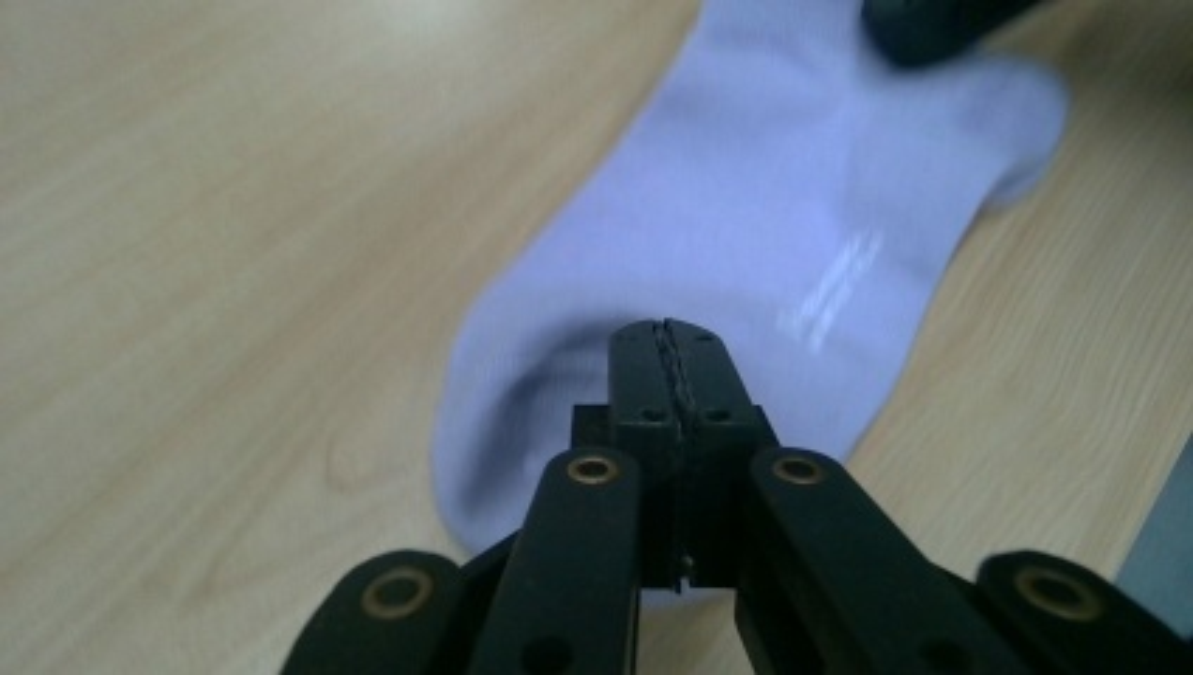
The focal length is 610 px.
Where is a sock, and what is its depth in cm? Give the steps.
Location: (758, 254)
Endpoints: (583, 190), (885, 396)
Apparent size = √((885 − 583)² + (396 − 190)²) = 366 px
Physical size ≈ 8.5 cm
Depth = focal length × physical size ÷ apparent size = 610 × 8.5 ÷ 366 = 14.2 cm
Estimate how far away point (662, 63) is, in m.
0.178
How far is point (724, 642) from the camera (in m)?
0.114
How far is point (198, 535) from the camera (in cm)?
12.1
